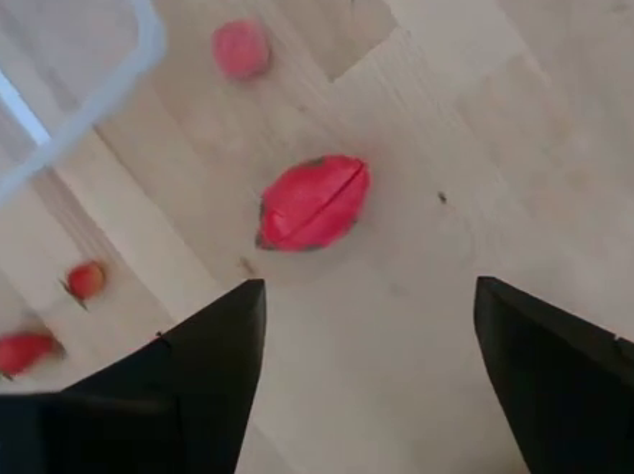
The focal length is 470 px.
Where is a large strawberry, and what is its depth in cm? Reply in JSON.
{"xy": [315, 201], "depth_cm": 24.2}
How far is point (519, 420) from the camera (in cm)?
8.5
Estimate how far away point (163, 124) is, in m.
0.291
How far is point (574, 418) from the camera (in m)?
0.069
